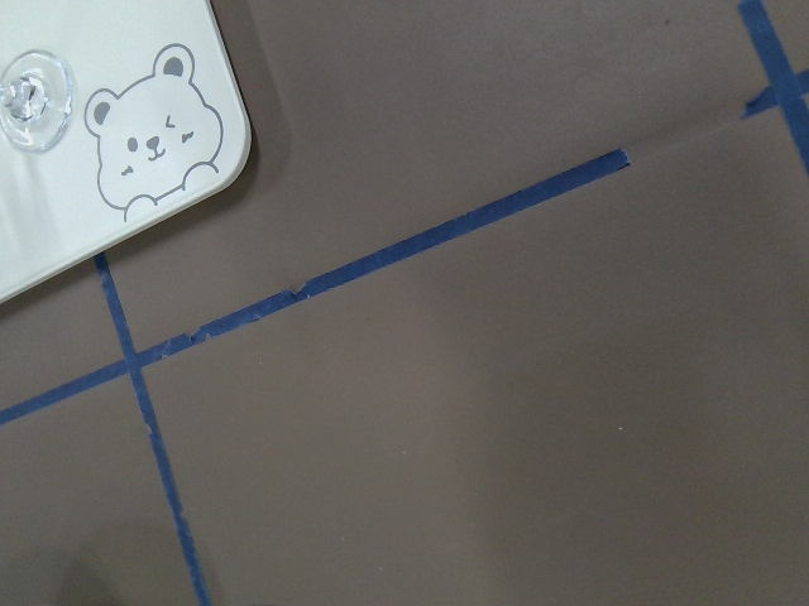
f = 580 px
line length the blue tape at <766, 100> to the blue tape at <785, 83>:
0.4 in.
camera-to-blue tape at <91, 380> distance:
15.7 in.
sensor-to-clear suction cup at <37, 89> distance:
15.9 in.
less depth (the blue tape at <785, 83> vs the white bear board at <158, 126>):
The blue tape.
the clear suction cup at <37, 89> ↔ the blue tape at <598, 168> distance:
14.9 in.
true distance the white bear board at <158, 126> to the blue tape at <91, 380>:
7.0 in.
